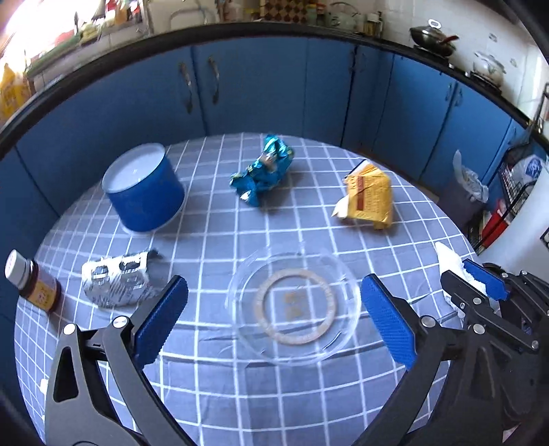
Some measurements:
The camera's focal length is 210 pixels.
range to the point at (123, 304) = 132 mm
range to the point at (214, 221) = 187 mm
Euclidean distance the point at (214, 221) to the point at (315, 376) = 151 mm
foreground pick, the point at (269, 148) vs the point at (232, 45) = the point at (269, 148)
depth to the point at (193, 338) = 123 mm
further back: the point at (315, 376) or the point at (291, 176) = the point at (291, 176)
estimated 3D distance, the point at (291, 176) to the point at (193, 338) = 181 mm
